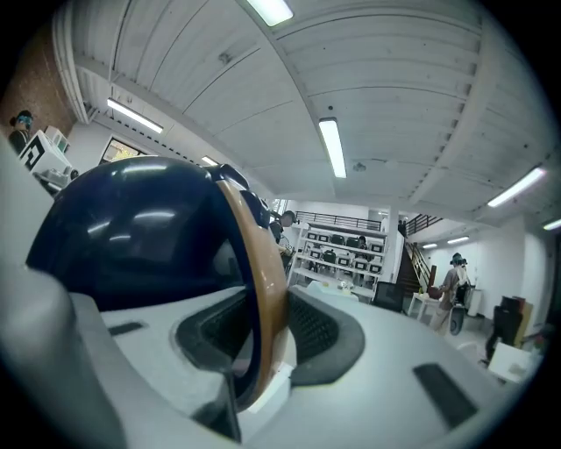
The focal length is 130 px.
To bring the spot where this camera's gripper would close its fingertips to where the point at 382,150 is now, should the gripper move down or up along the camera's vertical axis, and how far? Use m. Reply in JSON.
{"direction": "up", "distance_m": 1.125}

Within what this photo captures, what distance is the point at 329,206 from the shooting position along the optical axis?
772.3 cm

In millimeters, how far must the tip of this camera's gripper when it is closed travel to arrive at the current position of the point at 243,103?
2093

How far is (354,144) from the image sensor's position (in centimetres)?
160.0

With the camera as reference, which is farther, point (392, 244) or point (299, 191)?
point (299, 191)

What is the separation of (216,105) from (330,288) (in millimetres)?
3261

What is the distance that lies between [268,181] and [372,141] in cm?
262.2

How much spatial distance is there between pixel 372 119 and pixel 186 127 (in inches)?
108.26

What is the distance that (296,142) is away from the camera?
191.8 cm

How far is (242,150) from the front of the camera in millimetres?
2445

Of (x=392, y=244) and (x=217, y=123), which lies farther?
(x=392, y=244)

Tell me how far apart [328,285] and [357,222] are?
21.430 feet

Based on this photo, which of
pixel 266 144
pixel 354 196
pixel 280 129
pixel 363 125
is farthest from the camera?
pixel 354 196

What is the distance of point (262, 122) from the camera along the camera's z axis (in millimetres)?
1655

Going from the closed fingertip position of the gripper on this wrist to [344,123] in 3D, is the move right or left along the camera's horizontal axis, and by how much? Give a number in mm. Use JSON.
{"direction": "right", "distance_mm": 898}

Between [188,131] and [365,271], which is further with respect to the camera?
[365,271]

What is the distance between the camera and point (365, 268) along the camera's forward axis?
87.86 inches

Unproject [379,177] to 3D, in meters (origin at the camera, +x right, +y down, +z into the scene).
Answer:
(2.019, -0.873, 2.080)

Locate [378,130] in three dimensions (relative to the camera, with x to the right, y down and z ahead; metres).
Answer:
(1.328, -1.183, 1.220)

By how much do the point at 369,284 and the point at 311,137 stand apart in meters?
5.927

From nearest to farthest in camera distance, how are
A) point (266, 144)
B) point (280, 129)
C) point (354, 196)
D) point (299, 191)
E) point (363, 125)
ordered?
point (363, 125), point (280, 129), point (266, 144), point (354, 196), point (299, 191)

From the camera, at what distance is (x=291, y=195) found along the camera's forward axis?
3843mm

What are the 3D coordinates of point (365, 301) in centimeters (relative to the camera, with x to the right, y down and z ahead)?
(202.3, 172.1, 231.9)

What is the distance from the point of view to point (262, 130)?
181.2 centimetres

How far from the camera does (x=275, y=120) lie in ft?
5.194

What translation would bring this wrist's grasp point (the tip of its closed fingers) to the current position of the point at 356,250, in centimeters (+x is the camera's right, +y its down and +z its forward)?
(163.0, 48.7, 223.2)

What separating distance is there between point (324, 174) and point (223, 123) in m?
2.125
